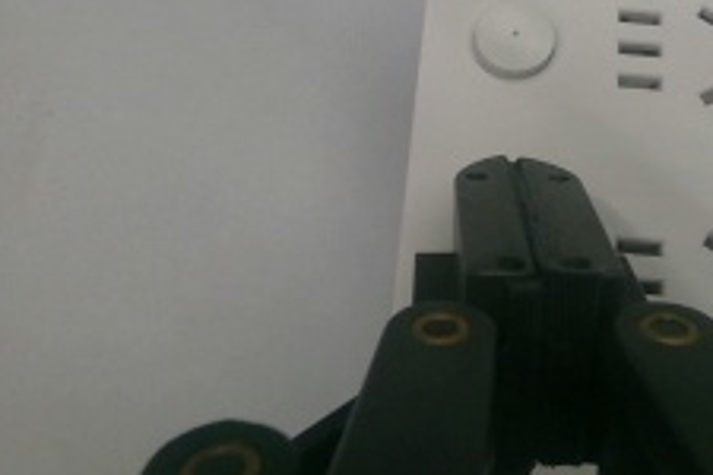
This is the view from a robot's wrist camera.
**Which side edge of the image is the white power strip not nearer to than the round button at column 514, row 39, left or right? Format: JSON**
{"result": "left"}

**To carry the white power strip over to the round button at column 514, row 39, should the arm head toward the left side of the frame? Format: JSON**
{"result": "yes"}

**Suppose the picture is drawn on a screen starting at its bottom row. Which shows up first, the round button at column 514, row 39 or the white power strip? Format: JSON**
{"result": "the white power strip"}

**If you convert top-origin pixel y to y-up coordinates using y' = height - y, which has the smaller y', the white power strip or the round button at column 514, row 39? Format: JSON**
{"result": "the white power strip"}

